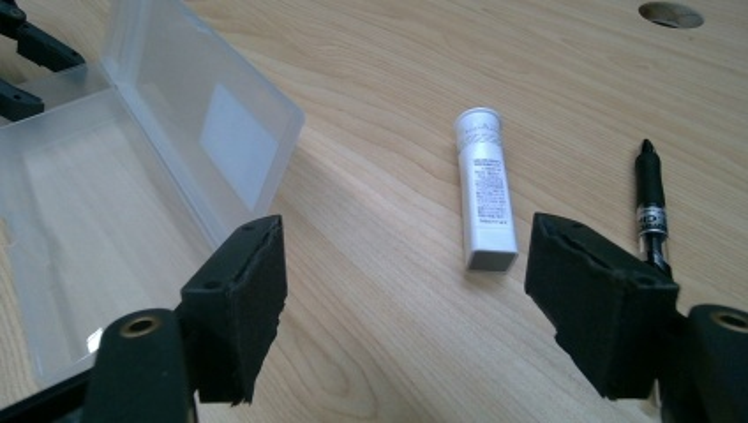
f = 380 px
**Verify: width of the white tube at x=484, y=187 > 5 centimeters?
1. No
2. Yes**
1

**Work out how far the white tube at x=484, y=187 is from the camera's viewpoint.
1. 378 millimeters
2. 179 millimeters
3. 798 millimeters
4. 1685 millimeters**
2

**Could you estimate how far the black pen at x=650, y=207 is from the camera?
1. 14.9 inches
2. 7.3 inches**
2

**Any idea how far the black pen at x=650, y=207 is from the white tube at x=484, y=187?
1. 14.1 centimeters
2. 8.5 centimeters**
2

